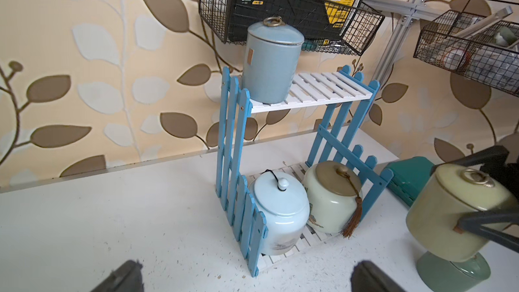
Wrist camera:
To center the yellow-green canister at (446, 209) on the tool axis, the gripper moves 0.227 metres to the right and 0.087 metres down.
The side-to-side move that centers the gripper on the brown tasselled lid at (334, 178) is 0.176 metres to the right.
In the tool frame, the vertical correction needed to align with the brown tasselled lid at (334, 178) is 0.172 metres down.
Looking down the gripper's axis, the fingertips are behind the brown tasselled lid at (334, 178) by 0.316 metres.
